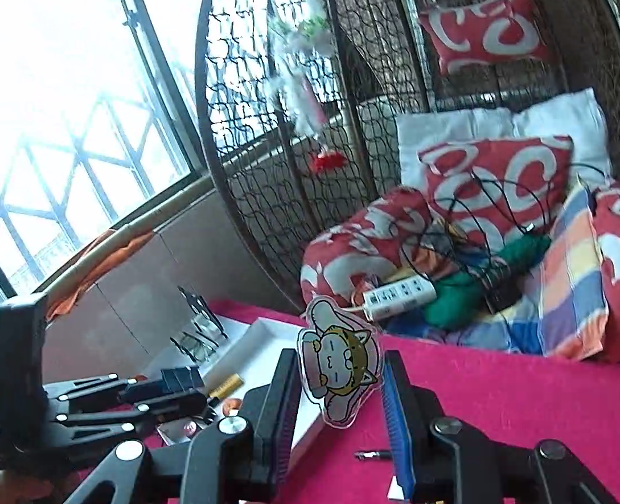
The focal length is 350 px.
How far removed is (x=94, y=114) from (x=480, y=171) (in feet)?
3.430

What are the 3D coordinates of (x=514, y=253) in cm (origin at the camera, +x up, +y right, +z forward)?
(0.1, 39.9, 60.5)

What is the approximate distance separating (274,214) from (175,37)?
0.762 meters

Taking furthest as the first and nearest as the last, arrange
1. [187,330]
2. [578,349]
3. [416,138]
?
[416,138] → [187,330] → [578,349]

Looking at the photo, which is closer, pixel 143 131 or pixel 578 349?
pixel 578 349

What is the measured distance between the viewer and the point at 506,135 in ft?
2.495

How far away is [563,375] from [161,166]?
1091mm

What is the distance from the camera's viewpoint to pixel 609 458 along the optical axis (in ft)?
0.737

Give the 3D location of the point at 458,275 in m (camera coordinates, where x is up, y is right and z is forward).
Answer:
(-0.043, 0.274, 0.607)

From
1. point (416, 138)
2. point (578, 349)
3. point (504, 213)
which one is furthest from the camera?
point (416, 138)

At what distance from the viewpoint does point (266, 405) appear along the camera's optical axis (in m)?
0.086

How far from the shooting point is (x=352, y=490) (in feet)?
1.166

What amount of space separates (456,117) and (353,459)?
0.849 metres

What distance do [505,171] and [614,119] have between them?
309mm

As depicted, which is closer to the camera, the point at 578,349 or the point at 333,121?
the point at 578,349

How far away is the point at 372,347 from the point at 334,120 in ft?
2.840

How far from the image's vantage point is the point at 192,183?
882 mm

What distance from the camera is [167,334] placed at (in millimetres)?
795

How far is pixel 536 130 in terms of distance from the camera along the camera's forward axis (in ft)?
2.257

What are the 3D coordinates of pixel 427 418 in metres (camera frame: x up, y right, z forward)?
(-0.042, 0.029, 0.078)

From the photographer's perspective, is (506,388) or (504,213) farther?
(504,213)

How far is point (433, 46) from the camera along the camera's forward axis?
79.4cm

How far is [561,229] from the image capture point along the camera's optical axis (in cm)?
52.4
